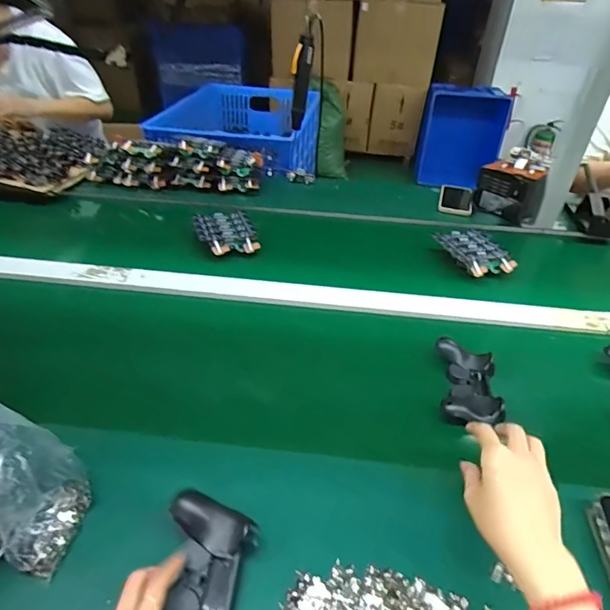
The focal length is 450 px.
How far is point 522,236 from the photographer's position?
1.081 meters

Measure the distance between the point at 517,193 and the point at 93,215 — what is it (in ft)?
3.645

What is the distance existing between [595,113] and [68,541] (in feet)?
3.655

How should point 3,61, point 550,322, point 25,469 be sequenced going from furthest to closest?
point 3,61, point 550,322, point 25,469

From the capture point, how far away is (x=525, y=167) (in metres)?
1.044

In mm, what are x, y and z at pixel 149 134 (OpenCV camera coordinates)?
(-503, -552, 1446)

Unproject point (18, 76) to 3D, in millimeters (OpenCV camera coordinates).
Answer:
(-869, -695, 1357)

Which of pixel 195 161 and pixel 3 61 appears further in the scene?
pixel 3 61

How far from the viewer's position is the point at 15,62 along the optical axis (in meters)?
1.326

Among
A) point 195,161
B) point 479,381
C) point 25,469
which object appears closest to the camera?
point 25,469

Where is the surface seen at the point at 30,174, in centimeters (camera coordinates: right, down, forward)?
(-68.8, -32.6, 111.8)

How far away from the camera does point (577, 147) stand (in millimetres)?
933

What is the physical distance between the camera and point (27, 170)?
111.0 cm

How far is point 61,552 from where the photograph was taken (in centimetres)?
43.9

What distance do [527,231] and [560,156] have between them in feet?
0.591

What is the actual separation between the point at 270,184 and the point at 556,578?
3.359 feet

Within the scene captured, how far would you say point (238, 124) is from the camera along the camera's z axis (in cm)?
203.0

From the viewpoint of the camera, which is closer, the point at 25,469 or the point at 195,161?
the point at 25,469

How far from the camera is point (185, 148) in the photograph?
43.97 inches

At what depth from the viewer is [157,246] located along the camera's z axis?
134.7cm

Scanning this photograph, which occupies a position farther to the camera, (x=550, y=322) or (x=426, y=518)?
(x=550, y=322)

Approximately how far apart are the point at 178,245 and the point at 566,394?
1.054 m

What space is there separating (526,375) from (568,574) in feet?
1.469
